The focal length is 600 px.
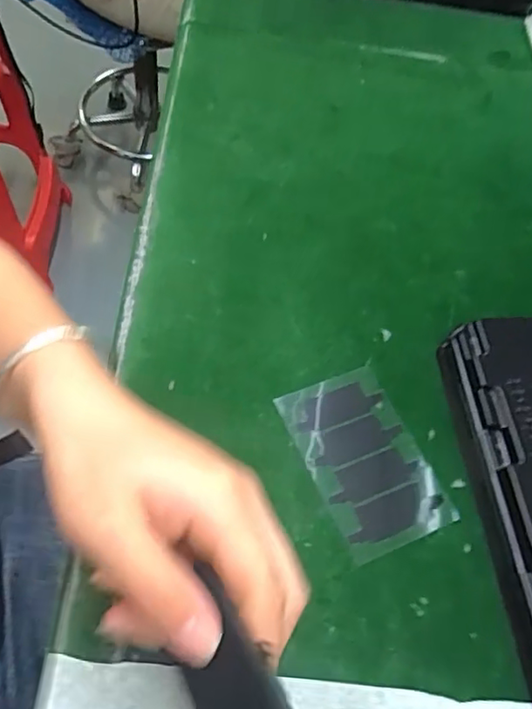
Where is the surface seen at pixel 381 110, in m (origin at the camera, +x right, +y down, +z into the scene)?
(0.089, -0.192, 0.479)

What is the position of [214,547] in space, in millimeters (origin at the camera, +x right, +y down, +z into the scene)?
(-18, 65, 199)

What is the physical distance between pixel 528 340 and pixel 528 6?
38.8 centimetres

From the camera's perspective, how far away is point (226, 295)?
14.22 inches

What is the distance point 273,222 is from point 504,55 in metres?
0.29

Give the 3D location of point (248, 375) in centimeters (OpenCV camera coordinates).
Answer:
(-1.1, 1.2, 33.8)

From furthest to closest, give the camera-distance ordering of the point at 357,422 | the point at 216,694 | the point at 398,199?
the point at 398,199 → the point at 357,422 → the point at 216,694

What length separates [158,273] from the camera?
363 millimetres

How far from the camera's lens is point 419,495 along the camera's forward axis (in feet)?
1.02

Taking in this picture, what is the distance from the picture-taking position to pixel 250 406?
326mm

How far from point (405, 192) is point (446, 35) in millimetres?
203

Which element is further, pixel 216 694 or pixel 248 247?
pixel 248 247

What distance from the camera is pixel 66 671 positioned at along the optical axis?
0.25 meters

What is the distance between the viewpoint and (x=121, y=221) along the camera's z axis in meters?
1.38

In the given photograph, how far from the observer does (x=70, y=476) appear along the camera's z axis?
0.21 m

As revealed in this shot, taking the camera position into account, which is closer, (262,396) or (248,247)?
(262,396)

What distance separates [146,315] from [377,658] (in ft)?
0.71

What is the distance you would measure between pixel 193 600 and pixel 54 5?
119.6 cm

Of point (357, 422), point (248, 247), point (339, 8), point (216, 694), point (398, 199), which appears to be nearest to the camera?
point (216, 694)

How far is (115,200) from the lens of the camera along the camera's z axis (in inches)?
54.50

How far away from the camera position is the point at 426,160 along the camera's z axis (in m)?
0.45

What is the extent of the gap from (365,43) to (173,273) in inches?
11.82
